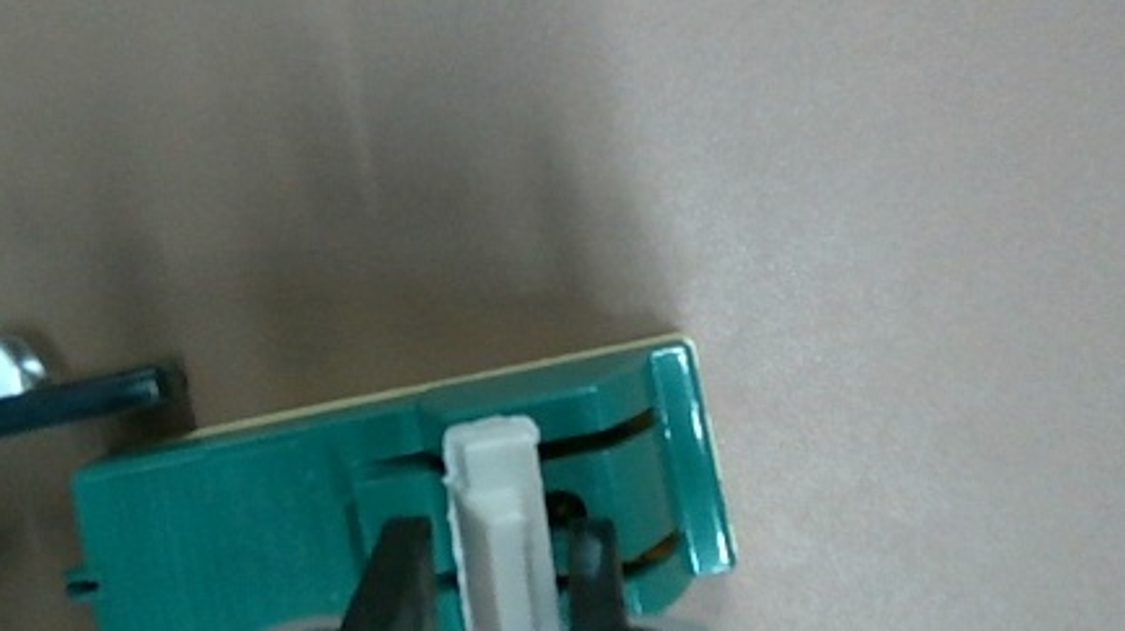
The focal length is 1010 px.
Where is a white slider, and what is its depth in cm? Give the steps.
Position in the image: (500, 554)
Edge pixels: (458, 572), (551, 559)
Size in pixels = sqrt((551 - 458)**2 + (572 - 559)**2) = 94 px
True size ~ 1.5 cm
Depth = focal length * true size / size in pixels = 1010 * 1.5 / 94 = 16.1 cm
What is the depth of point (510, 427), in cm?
16.1
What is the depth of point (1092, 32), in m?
0.214
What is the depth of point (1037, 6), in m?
0.214
